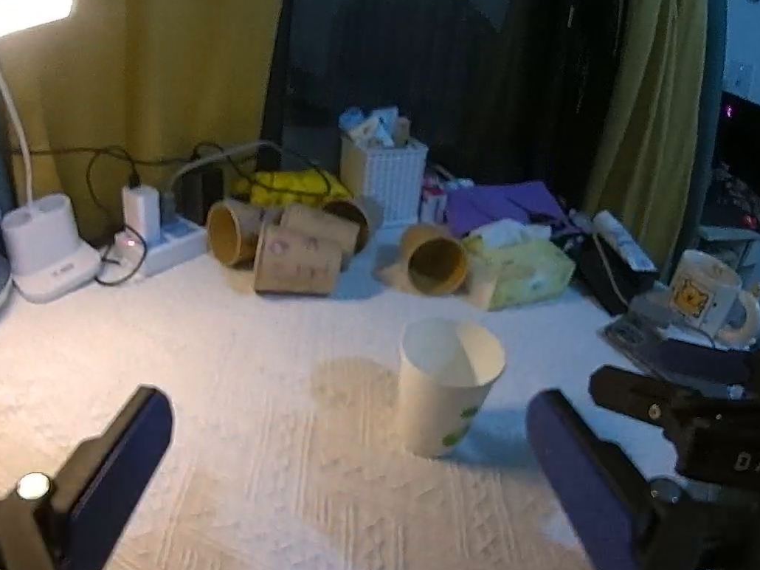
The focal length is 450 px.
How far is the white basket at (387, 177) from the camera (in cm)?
64.1
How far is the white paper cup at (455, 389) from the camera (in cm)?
28.8
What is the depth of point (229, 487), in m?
0.264
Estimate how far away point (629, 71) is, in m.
0.884
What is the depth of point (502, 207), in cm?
65.9
